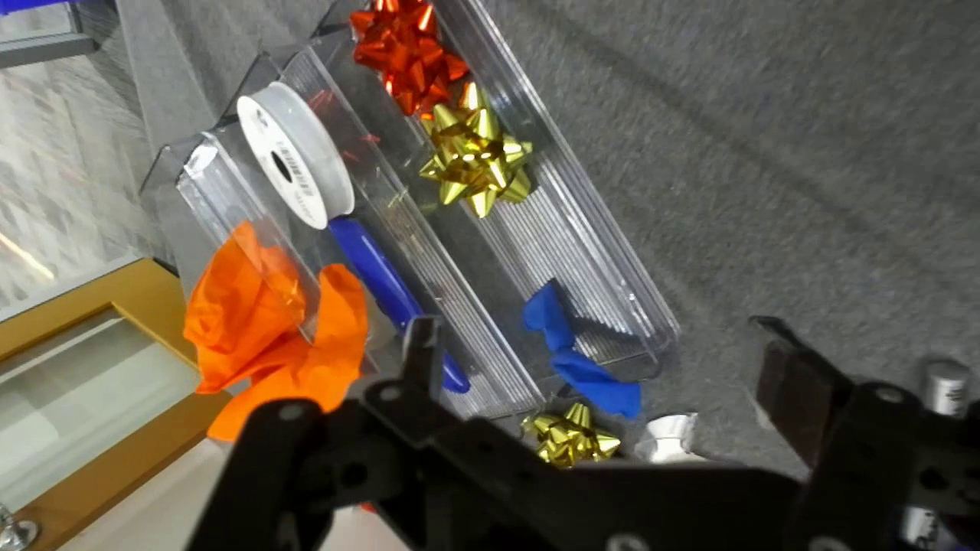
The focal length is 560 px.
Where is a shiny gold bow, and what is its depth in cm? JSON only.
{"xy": [475, 165], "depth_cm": 30.8}
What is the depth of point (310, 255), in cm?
36.8
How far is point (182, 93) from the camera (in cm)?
46.5
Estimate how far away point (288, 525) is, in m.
0.082
